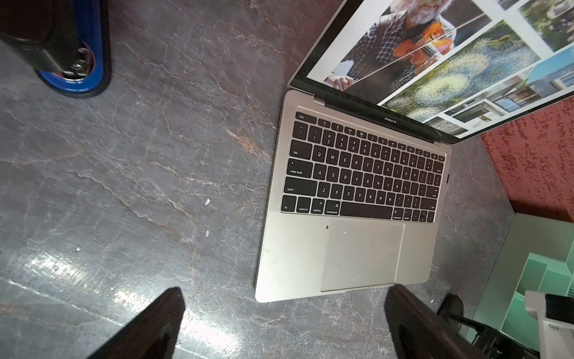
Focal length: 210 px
Is pixel (474, 351) at a shallower depth than pixel (39, 79)?
Yes.
How far is pixel (50, 22) from where the picture was taken? Measure in cm. Tell me briefly.
I'd estimate 10.5 centimetres.
How far off is pixel (136, 34) from whoever took this picture? Measure in cm. Tell me briefly.
Maybe 16.6 centimetres.
Tell me the distance from the viewpoint to pixel (518, 279). Measure in cm. Tell me briefly.
It's 44.1 centimetres away.
